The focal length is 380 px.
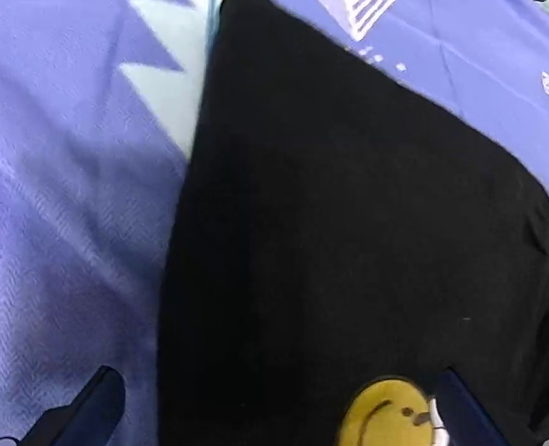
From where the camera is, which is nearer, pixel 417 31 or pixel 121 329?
pixel 121 329

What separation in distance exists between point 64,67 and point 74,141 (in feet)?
0.137

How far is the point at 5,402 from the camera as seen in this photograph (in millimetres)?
95

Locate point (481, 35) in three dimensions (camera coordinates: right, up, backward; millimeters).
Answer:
(222, 211, -337)

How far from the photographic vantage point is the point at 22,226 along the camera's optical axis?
0.116 metres

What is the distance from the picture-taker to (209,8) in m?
0.188

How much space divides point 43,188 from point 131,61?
0.076 metres

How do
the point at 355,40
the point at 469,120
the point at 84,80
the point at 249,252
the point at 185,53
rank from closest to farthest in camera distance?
the point at 249,252 < the point at 84,80 < the point at 185,53 < the point at 355,40 < the point at 469,120

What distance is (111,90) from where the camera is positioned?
5.89 inches

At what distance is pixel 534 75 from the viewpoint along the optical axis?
39.9cm

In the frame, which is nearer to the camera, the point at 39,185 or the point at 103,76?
the point at 39,185

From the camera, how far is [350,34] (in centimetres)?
23.4

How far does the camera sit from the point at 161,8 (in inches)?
6.87

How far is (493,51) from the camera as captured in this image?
34.3cm

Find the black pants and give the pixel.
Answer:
(341,251)

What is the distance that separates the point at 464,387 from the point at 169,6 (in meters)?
0.213

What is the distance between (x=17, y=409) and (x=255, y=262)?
0.097 meters

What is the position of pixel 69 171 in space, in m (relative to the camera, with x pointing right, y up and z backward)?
(-0.075, 0.020, -0.125)
